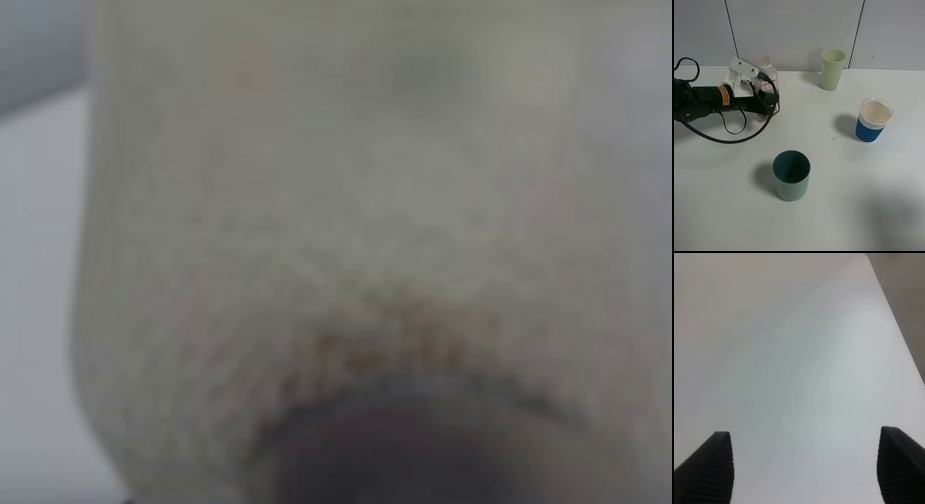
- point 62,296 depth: 5 in
